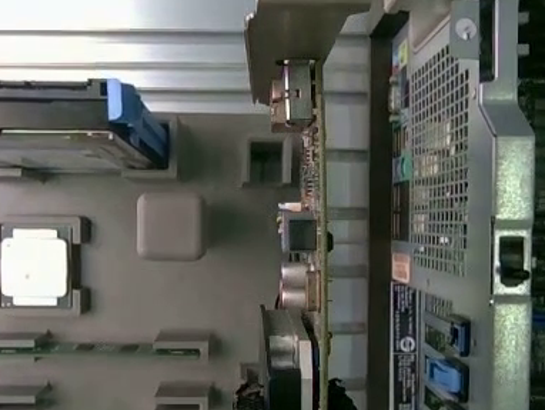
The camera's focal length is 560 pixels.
- Tell me the distance from the viewpoint to the spot at pixel (87, 356).
A: 95 mm
B: 688 mm
C: 355 mm
D: 183 mm
- C
- Quick one: depth of the spot at pixel (385, 87)?
A: 374 mm
B: 206 mm
- A
- closer to camera: the spot at pixel (22, 139) or the spot at pixel (20, 167)?
A: the spot at pixel (20, 167)
B: the spot at pixel (22, 139)
- B
- If you stretched a string from the spot at pixel (216, 190) straight to the spot at pixel (166, 90), how long would it be?
A: 36 mm
B: 77 mm
- B
- I want to know how far the spot at pixel (166, 90) is from the camera.
A: 387 mm
B: 778 mm
- A
- How far is the spot at pixel (216, 190) from where the picture was taken?
A: 766 mm
B: 1089 mm
C: 379 mm
D: 539 mm
- C
